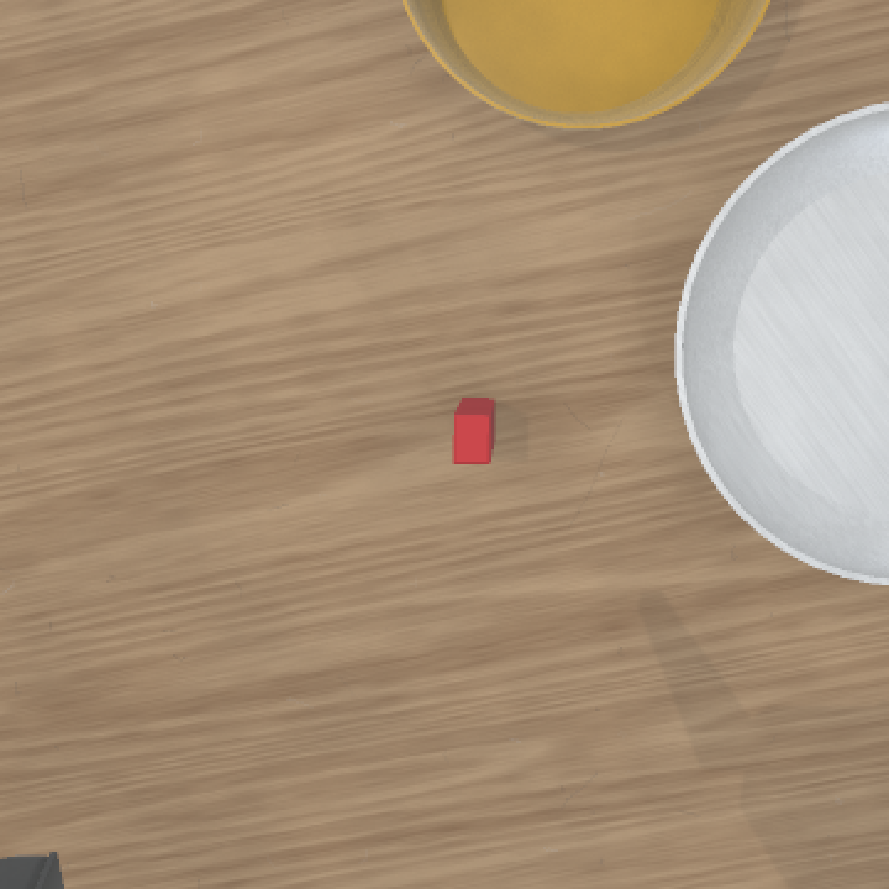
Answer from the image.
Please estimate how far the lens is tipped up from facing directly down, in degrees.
9 degrees
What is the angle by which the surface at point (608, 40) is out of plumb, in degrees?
90 degrees
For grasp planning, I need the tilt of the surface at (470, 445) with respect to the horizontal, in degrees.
0 degrees
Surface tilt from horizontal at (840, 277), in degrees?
0 degrees
